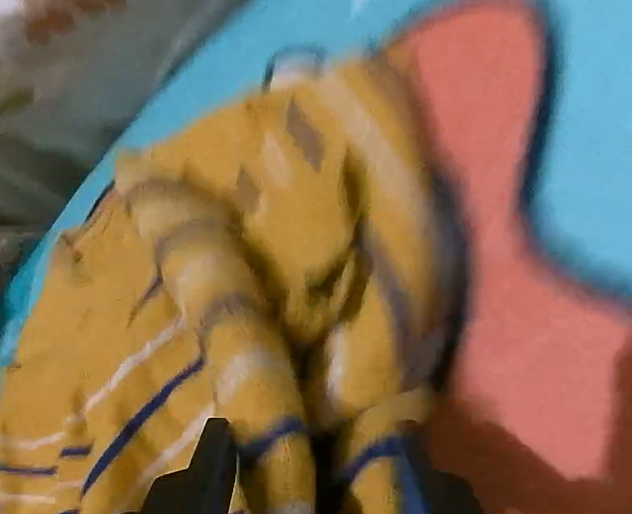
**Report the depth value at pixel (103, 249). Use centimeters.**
32.7 cm

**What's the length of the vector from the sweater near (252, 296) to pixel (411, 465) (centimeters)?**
8.9 cm

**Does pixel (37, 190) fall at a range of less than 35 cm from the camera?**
No

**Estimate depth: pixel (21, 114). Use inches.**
12.9 in

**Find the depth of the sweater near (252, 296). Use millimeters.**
167 mm

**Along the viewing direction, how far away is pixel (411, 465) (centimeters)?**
9.4 cm

